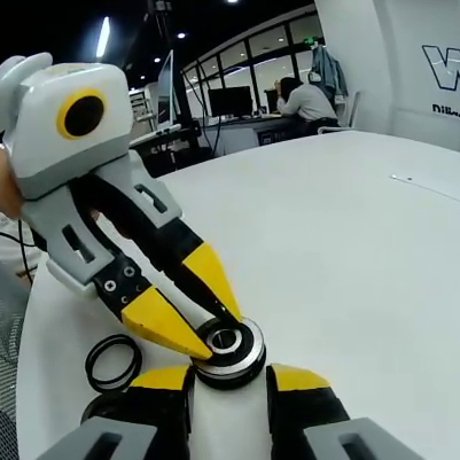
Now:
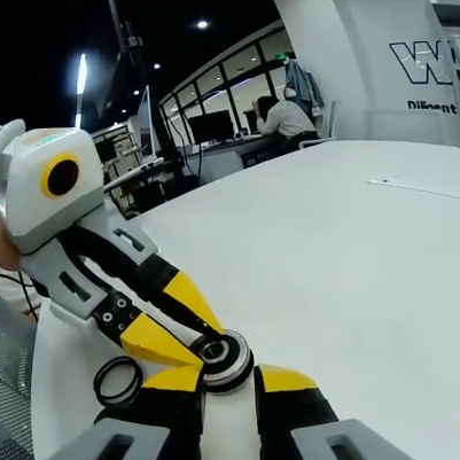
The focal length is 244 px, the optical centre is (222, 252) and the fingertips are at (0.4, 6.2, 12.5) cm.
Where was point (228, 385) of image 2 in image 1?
[236, 381]
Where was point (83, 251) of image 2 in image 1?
[96, 205]
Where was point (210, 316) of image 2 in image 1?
[230, 299]
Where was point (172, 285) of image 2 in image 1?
[193, 257]
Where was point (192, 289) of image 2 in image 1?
[215, 265]
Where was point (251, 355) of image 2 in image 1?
[265, 350]
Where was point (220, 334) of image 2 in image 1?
[238, 322]
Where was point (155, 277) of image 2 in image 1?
[175, 244]
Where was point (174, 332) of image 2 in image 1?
[183, 312]
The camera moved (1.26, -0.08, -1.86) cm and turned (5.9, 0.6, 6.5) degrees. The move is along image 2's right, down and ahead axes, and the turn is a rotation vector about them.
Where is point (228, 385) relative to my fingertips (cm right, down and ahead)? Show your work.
Same point in image 1: (236, 381)
Lens distortion: too large to triangulate
Depth ≈ 12.5 cm
Right of the camera ≈ 0.3 cm
Down from the camera ≈ 7.7 cm
From the fingertips = (right, down, depth) - fingertips = (0.3, 7.7, 12.5) - (0.4, 6.2, 12.5) = (-0.1, 1.5, 0.0) cm
Between the fingers? maybe
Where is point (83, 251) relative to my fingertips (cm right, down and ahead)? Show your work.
Same point in image 1: (96, 205)
Lens distortion: too large to triangulate
Depth ≈ 14.8 cm
Right of the camera ≈ -9.6 cm
Down from the camera ≈ 0.0 cm
From the fingertips = (right, down, depth) - fingertips = (-9.6, 0.0, 14.8) - (0.4, 6.2, 12.5) = (-10.0, -6.2, 2.3) cm
Between the fingers? no
